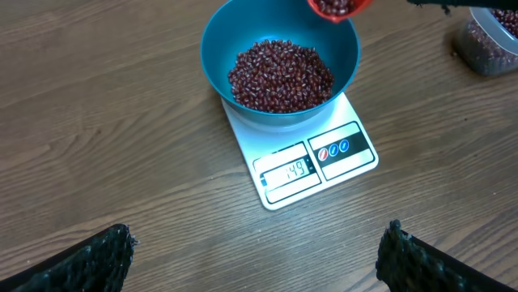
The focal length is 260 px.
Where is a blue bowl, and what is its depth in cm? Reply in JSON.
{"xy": [248, 21], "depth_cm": 32.7}
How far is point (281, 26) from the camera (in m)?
0.342
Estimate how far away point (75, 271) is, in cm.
6.8
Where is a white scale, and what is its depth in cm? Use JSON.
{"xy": [306, 155], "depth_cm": 32.0}
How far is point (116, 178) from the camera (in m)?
0.338
